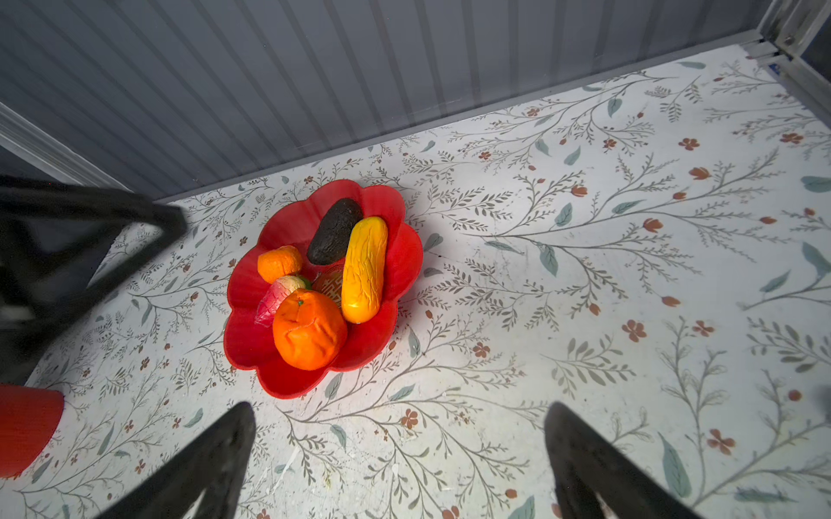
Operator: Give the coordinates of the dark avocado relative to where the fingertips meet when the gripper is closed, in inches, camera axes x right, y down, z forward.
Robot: [-3.4, -2.5, 10.6]
